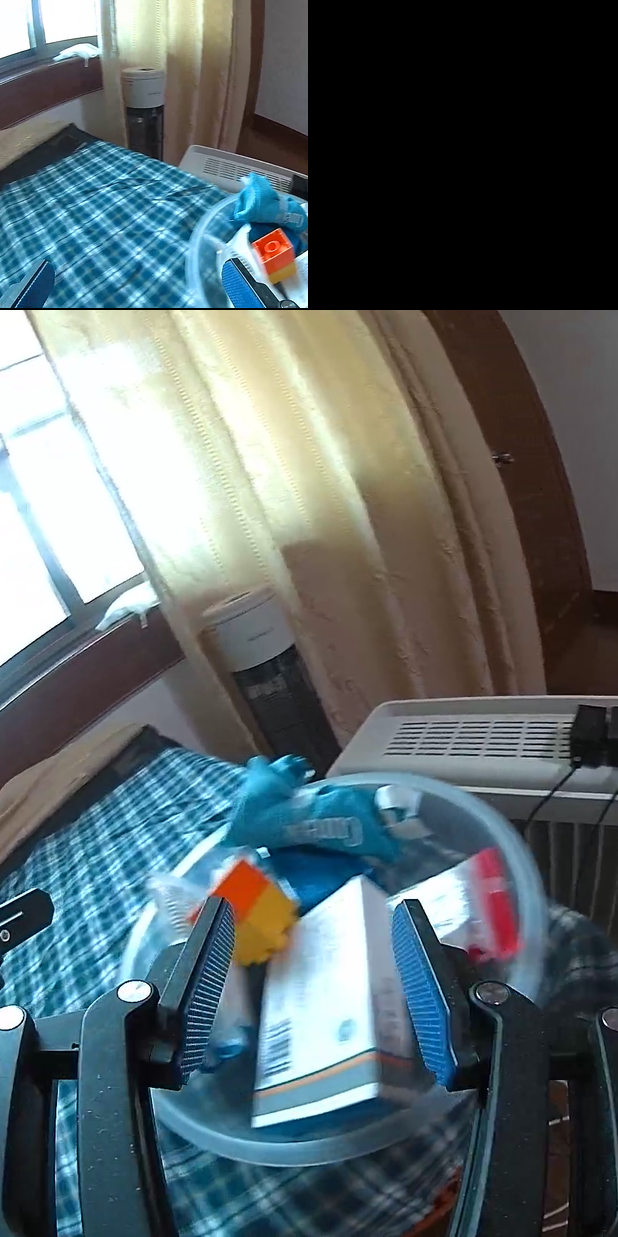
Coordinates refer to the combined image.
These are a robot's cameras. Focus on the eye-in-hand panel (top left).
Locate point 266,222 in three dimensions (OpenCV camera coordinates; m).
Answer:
(0.128, 0.071, 0.212)

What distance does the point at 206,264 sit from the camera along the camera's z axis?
18.1 centimetres

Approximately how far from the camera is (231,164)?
606mm

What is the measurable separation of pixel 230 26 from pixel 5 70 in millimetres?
890

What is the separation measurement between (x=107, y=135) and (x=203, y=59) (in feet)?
1.691

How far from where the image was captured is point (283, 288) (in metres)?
0.154

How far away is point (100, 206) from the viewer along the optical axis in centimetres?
28.3

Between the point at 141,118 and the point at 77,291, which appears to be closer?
the point at 77,291

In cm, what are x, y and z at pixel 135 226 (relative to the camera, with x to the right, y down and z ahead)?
(-2.3, 8.9, 25.6)

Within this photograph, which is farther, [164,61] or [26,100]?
[164,61]

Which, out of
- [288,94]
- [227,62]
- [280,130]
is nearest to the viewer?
[227,62]

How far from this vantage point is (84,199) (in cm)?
29.5

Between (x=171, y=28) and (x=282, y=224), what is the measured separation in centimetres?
74.1

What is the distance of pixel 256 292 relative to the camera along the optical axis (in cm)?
7.0

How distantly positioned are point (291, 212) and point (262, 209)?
0.042m

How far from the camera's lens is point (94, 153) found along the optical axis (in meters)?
0.404

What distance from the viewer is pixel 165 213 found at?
271 mm
